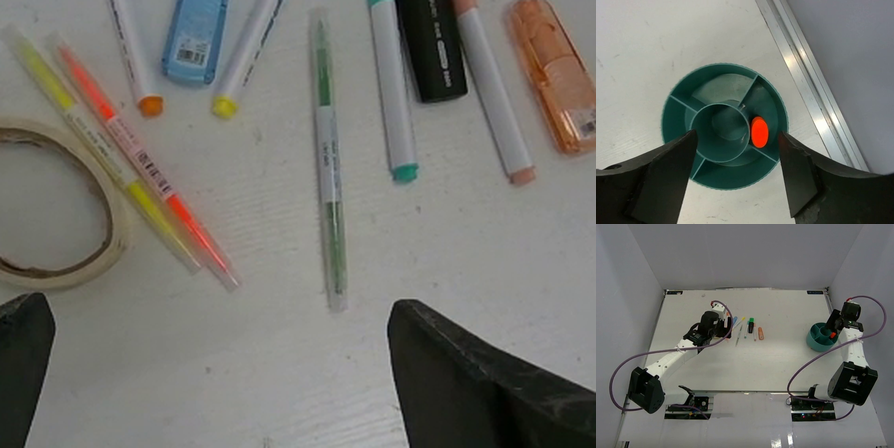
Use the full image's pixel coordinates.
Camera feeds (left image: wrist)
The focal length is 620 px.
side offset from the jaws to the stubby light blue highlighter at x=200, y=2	left by 16 mm
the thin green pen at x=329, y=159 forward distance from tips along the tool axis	144 mm
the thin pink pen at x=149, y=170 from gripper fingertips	165 mm
